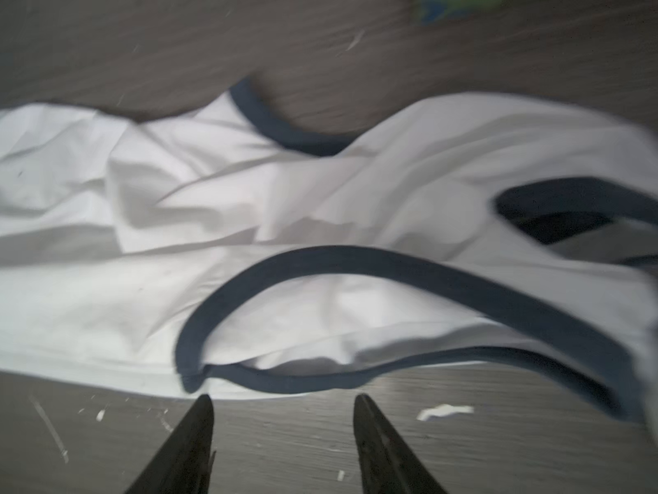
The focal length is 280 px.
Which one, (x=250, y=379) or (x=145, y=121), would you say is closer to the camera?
(x=250, y=379)

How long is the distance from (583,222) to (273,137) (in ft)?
0.638

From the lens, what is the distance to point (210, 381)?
20.5 centimetres

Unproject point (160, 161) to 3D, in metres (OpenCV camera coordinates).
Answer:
(-0.138, -0.065, 0.207)

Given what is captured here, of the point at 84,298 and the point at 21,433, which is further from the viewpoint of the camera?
the point at 21,433

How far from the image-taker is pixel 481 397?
0.197 m

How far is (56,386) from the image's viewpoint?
251 mm

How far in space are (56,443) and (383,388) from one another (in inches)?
13.83

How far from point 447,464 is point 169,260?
237 mm

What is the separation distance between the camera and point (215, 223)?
0.196 m

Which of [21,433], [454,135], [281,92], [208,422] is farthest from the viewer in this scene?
[21,433]

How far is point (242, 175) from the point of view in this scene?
19.5 cm

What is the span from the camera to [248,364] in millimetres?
194

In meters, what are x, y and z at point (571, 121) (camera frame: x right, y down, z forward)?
(0.131, -0.065, 0.173)

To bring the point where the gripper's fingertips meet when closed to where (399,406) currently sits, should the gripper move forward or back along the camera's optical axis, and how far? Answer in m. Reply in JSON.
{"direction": "forward", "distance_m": 0.112}

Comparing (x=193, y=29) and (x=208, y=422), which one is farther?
(x=193, y=29)

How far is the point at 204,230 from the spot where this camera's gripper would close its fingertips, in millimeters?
143

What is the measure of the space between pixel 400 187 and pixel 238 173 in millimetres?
113

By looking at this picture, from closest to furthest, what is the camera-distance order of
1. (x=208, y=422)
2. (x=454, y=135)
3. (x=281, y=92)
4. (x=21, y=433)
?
(x=208, y=422) < (x=454, y=135) < (x=281, y=92) < (x=21, y=433)

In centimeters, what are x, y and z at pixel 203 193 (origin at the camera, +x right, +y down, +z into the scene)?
(-9.6, -3.8, 19.8)

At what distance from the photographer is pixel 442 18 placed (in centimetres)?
18.6

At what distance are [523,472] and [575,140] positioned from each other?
0.190 meters

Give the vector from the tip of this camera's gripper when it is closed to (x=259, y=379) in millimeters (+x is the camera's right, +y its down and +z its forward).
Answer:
(-36, 39, 101)

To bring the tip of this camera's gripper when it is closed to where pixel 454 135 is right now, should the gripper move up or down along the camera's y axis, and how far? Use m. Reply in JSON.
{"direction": "up", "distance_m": 0.114}

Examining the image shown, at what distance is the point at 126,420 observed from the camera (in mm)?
241

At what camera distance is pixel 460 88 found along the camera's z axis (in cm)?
18.8

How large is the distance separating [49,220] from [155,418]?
0.199m
